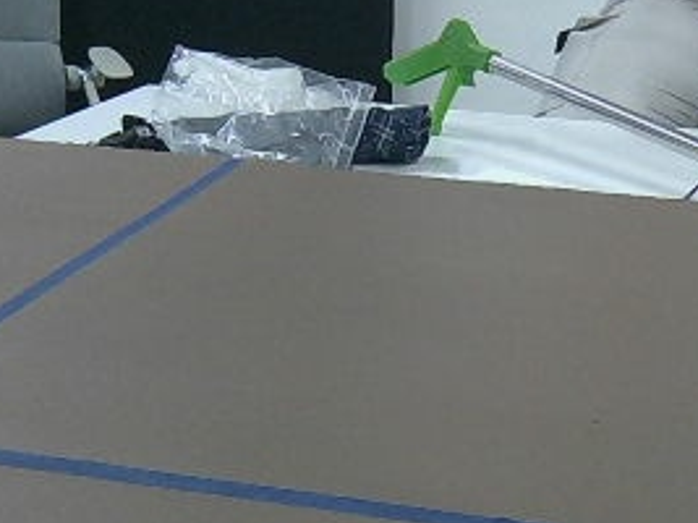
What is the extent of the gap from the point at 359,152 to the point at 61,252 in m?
0.599

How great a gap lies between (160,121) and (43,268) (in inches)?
17.36

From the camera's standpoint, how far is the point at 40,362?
0.491m

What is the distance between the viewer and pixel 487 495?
389 millimetres

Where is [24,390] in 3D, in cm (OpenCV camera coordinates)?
(-12.2, 4.9, 46.7)

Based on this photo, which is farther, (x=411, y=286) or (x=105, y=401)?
(x=411, y=286)

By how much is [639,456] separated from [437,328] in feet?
0.447

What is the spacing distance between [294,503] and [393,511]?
0.032 meters

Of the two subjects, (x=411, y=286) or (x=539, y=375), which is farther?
(x=411, y=286)

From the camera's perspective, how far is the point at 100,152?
0.810m

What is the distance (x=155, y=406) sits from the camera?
45.2cm

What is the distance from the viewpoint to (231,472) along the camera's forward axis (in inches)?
15.97

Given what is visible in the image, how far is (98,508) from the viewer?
1.253 feet

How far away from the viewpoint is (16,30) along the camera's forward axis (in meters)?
2.491

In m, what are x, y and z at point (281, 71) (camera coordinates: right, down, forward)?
(-0.058, -0.163, 1.096)

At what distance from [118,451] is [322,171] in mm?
383

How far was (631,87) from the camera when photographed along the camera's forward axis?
155.2 cm

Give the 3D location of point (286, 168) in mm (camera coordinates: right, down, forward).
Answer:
(-39, -57, 784)

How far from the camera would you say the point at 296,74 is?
1.082 meters

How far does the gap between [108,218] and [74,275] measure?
0.302 ft
